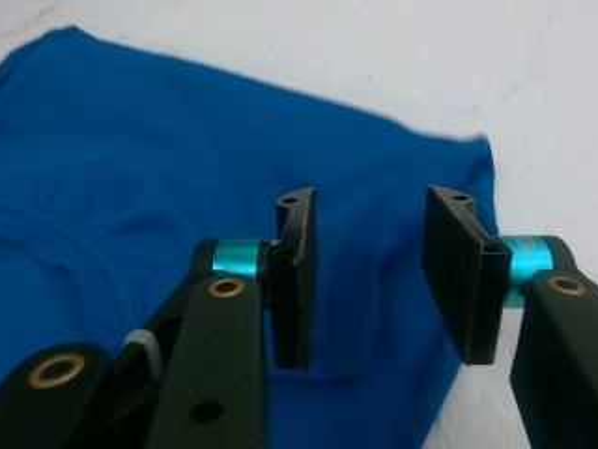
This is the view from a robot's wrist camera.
Tell me how far into the scene the spot at pixel (242, 40) sits, measured from the camera. Use centimeters. Digits only. 26.9
Which of the two, the spot at pixel (339, 227) or the spot at pixel (537, 399), is further from the camera? spot at pixel (339, 227)
What distance separates the spot at pixel (180, 167) from the camera in centimeters? Digits only. 19.1
what depth is the spot at pixel (533, 352) at
Use centimeters. Digits only. 6.4
please estimate depth for the spot at pixel (412, 75)
Use centimeters. Digits only. 20.9
